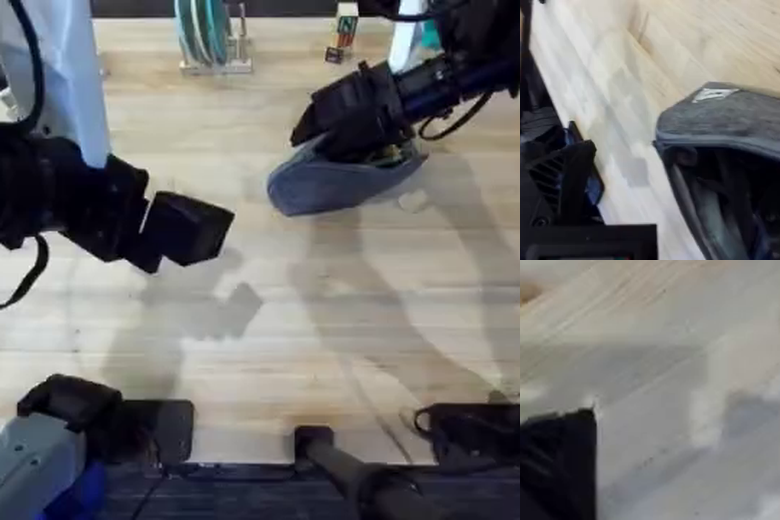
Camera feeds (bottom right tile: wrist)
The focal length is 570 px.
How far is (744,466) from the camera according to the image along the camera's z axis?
415 mm

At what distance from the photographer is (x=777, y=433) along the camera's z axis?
419mm

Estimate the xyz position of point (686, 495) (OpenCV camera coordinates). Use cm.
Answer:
(2.5, 7.5, 40.8)

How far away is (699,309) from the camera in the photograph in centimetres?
41.1

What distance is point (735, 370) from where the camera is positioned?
41.5cm

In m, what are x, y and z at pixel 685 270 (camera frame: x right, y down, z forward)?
(0.025, -0.086, 0.410)

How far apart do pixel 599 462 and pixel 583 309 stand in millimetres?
108

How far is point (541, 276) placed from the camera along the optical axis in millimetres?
394

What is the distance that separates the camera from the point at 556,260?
395mm

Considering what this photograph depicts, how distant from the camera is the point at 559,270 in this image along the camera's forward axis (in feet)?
1.298

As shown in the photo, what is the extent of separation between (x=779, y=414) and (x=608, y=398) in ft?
0.405

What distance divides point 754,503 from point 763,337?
0.119m

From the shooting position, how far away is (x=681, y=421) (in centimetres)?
40.8

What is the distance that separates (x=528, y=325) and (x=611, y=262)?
0.074 metres

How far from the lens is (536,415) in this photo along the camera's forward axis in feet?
1.283

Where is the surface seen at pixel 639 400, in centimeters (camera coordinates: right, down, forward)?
(-0.8, 0.7, 40.3)
